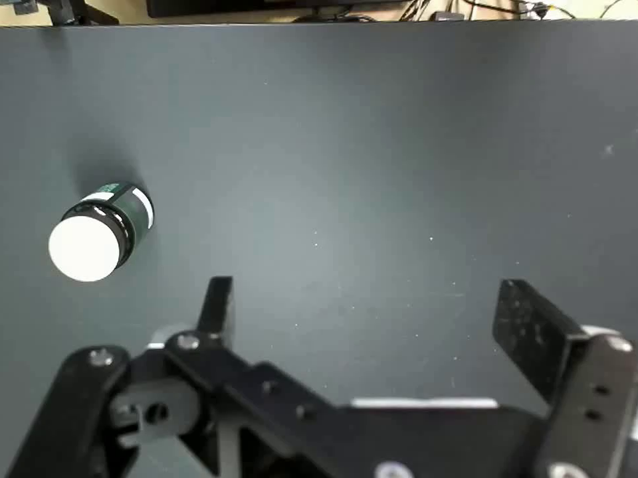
Prompt: Planning a pinch grasp on the bottle: how wide is it?
Response: Width-wise, the bottle comes in at 6.0 centimetres.

Prompt: Depth estimate for the bottle, please.
Response: Relative to the camera, the bottle sits at a depth of 39.5 centimetres.

